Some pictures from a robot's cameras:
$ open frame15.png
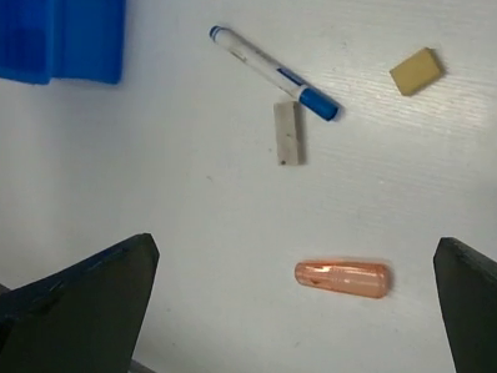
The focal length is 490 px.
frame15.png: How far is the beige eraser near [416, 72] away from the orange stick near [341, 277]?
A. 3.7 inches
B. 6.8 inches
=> B
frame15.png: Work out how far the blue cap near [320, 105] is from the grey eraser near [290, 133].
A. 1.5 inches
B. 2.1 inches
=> A
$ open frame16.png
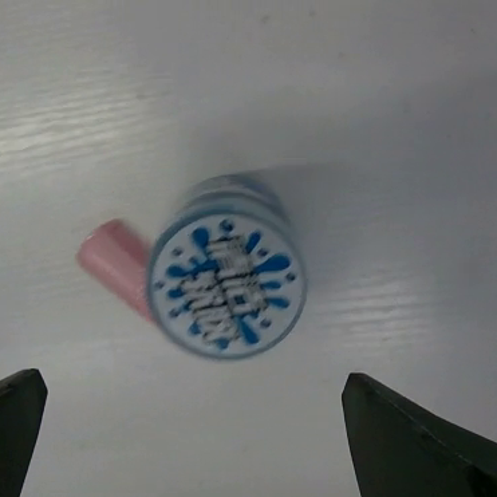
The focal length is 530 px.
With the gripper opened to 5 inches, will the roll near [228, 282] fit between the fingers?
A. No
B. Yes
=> B
